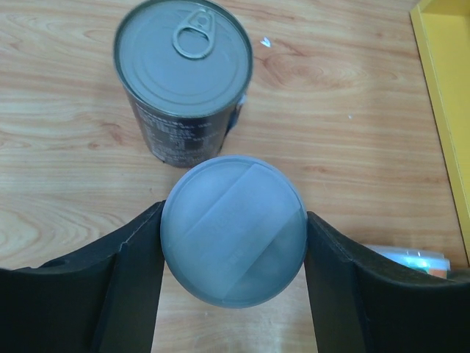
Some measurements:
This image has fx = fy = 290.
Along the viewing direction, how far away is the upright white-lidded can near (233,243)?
4.7 inches.
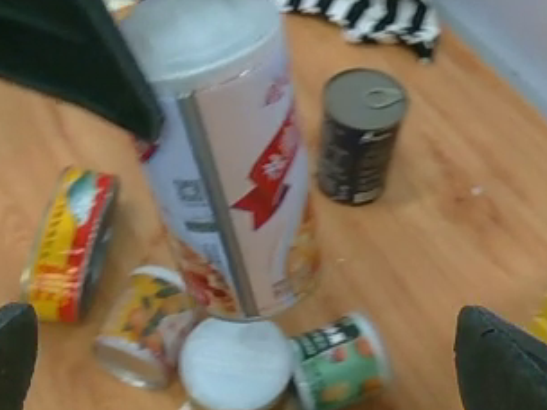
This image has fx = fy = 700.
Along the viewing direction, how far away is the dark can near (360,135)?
23.2 inches.
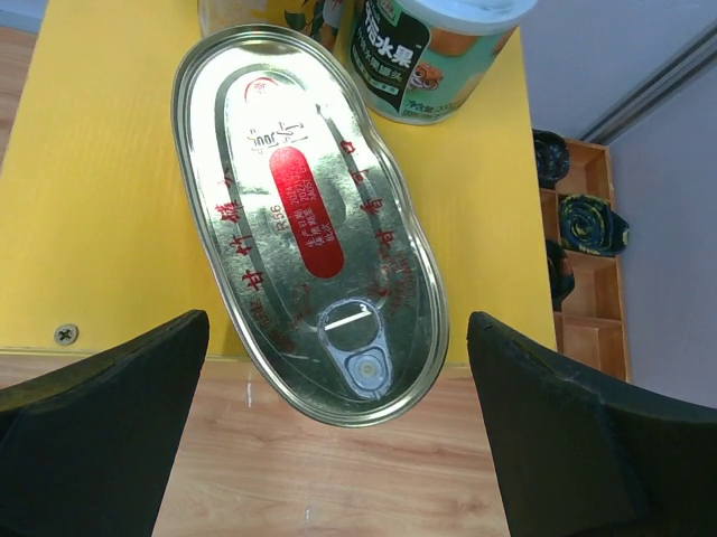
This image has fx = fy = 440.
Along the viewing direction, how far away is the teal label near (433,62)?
6.7 inches.
